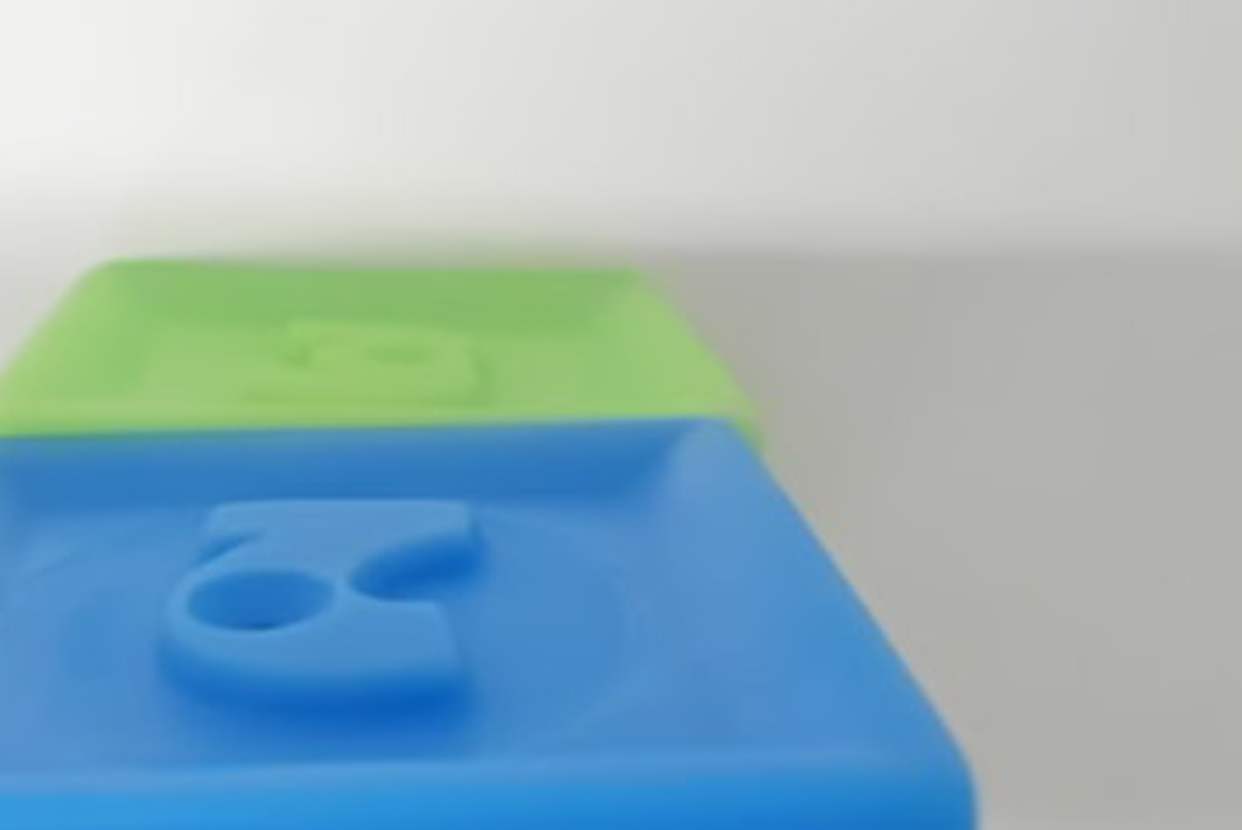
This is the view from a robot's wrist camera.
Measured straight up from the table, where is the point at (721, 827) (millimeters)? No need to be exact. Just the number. 104
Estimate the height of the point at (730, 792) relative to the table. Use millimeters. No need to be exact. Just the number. 103
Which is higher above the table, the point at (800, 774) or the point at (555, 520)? point at (800, 774)
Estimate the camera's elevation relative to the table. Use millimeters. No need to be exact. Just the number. 168
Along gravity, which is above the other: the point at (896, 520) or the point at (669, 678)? point at (669, 678)
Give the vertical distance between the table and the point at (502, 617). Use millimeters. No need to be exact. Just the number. 83
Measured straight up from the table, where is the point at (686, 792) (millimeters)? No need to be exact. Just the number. 103
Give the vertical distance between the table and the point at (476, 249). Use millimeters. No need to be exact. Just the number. 0
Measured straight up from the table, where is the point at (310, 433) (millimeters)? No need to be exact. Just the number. 53
